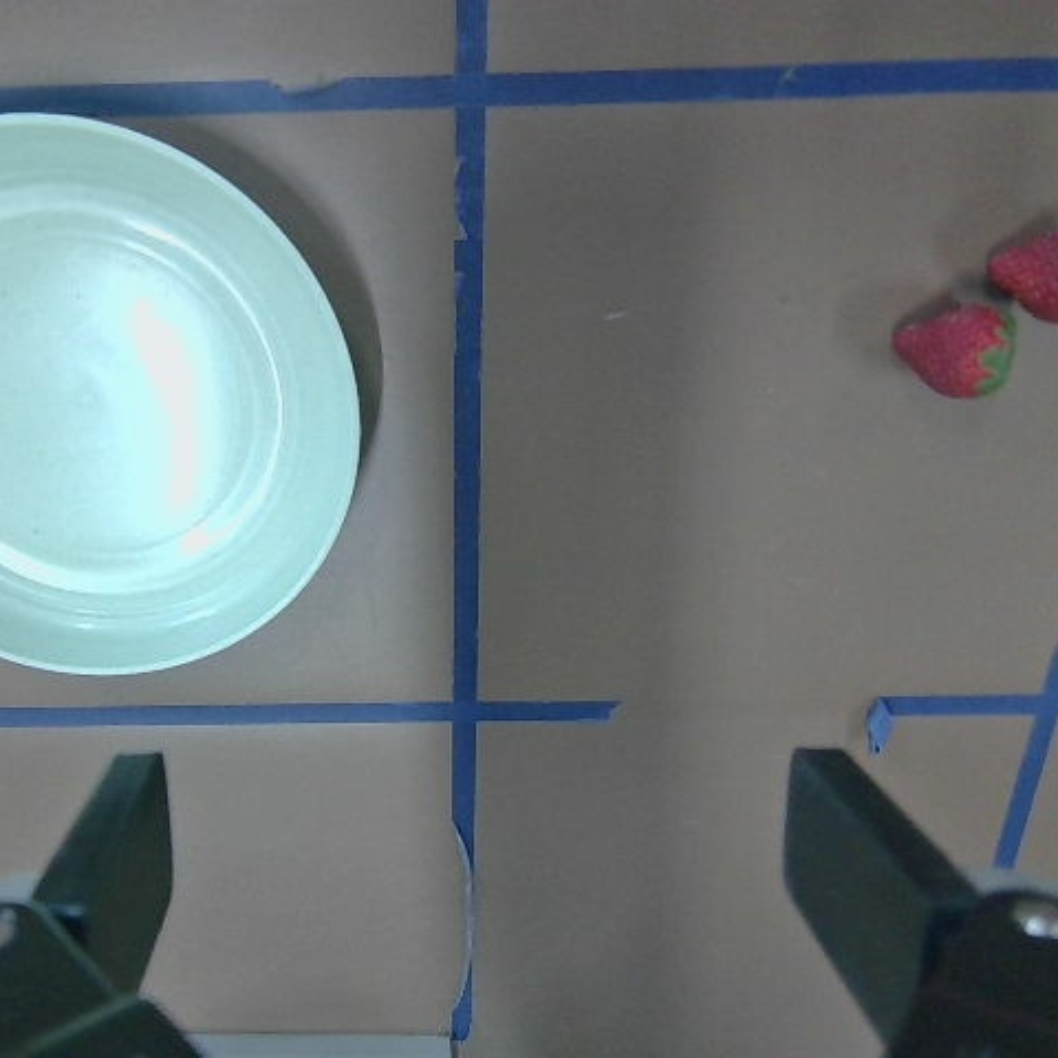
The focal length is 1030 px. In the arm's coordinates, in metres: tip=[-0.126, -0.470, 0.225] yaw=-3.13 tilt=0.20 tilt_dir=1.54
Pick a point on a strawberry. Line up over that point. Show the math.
Strawberry: pixel (959, 351)
Where the gripper would land: (449, 386)
Error right in the image ≈ 0.164 m
Error up in the image ≈ 0.015 m
Image right, in the arm's axes = (cos(yaw), sin(yaw)) = (cos(-3.13), sin(-3.13)) = (-1.000, -0.012)
Image up, in the arm's axes = (-sin(yaw), cos(yaw)) = (0.012, -1.000)
Move = error right · image right + error up · image up = 0.164 · (-1.000, -0.012) + 0.015 · (0.012, -1.000) = (-0.164, -0.017) m
New position = tip + move = (-0.126, -0.470) + (-0.164, -0.017) = (-0.290, -0.487) m
Distance to move = √((-0.164)² + (-0.017)²) = 0.165 m
Lined up before moving (within 0.02 m)? 0.165 ≥ 0.02, so no
